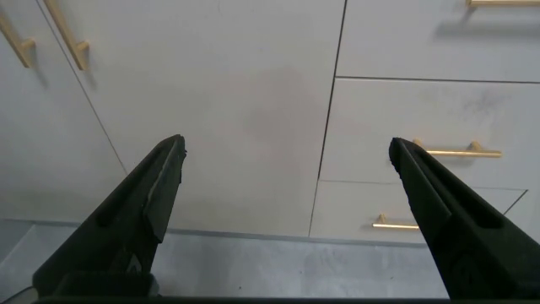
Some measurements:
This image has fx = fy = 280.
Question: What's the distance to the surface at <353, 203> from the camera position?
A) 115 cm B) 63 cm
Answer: B

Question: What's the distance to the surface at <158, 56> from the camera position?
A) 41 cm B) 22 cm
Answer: A

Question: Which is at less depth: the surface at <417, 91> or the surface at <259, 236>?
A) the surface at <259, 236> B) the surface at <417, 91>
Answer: B

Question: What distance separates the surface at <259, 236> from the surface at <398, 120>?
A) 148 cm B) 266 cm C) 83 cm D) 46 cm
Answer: D

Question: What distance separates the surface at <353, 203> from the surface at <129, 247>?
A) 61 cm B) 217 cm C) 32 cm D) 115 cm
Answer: A

